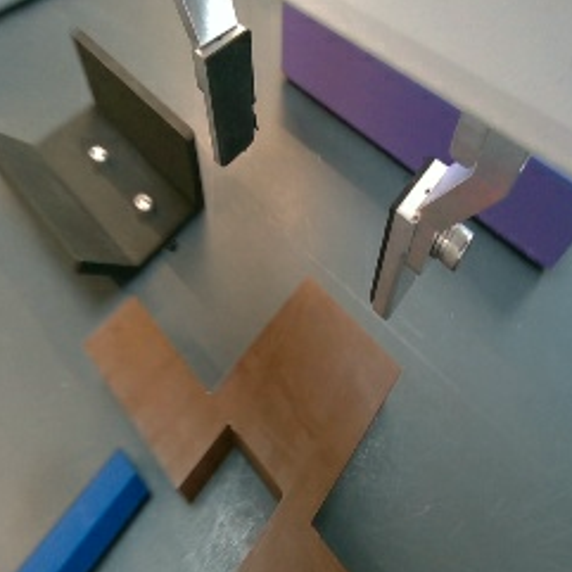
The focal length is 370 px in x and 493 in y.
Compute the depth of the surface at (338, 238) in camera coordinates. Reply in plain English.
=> The depth is 24.9 centimetres.
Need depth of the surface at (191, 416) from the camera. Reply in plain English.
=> That's 16.5 centimetres.
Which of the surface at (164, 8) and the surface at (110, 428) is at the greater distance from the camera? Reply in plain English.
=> The surface at (164, 8) is farther.
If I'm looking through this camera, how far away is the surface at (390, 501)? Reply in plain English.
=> 18.2 centimetres from the camera.
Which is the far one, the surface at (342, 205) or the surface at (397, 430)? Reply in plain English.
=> That's the surface at (342, 205).
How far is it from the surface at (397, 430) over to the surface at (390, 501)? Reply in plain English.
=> The distance is about 2.8 centimetres.
